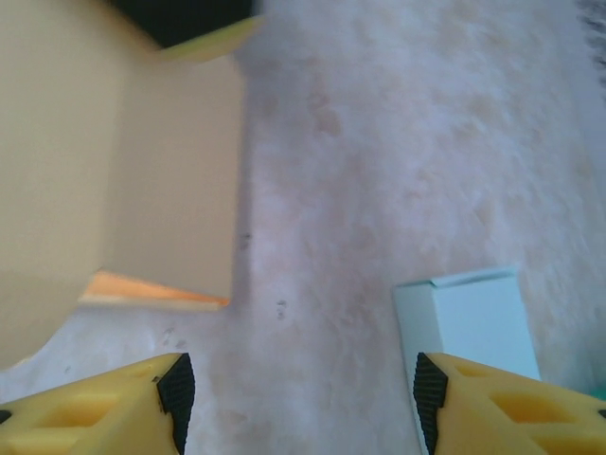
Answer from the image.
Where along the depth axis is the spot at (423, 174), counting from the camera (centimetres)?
35.3 centimetres

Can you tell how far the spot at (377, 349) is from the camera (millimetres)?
288 millimetres

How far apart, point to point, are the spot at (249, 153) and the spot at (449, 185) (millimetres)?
205 millimetres

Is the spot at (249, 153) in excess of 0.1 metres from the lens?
Yes

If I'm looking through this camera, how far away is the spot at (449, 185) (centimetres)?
36.6 centimetres

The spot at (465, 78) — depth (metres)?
0.417 metres

